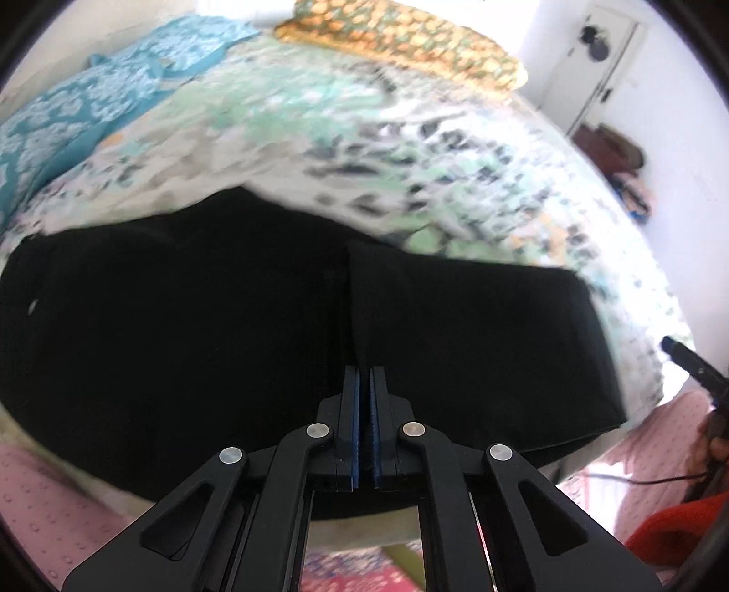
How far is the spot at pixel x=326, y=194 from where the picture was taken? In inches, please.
11.3

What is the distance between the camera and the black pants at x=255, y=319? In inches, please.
6.9

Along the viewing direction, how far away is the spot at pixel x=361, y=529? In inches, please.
5.4

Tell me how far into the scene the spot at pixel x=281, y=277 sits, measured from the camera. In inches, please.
7.7

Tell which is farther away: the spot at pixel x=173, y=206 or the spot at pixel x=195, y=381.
spot at pixel x=173, y=206

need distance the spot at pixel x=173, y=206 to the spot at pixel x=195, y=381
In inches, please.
7.8

